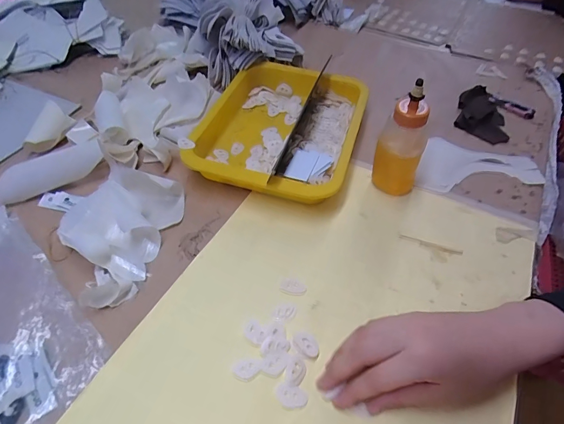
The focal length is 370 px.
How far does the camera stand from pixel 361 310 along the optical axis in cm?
35.2

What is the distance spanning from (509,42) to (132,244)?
0.856 metres

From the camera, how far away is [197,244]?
0.400 metres

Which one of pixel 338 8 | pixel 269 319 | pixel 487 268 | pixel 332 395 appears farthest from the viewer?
pixel 338 8

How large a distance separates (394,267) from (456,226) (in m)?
0.104

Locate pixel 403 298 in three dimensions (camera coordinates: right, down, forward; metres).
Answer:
(0.119, 0.085, 0.361)

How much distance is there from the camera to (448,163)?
0.484 meters

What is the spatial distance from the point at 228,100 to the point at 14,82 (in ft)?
1.188

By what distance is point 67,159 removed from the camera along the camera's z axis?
43.3cm

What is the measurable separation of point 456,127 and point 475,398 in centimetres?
37.7

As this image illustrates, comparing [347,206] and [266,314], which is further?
[347,206]

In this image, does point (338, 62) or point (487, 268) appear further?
point (338, 62)

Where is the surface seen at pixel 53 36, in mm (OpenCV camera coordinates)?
(-384, -295, 619)

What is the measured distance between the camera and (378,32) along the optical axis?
2.625 ft

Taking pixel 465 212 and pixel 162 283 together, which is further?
pixel 465 212

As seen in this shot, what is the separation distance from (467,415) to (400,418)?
0.054m

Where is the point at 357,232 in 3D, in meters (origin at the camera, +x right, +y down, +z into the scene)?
(0.084, 0.023, 0.410)

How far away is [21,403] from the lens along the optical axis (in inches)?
11.63

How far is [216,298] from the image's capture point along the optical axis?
0.355m

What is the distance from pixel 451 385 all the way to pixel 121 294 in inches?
11.55

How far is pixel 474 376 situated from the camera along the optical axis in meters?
0.276

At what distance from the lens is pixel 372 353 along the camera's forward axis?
0.942 ft

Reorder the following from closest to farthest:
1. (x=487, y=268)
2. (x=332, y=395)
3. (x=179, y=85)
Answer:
(x=332, y=395), (x=487, y=268), (x=179, y=85)
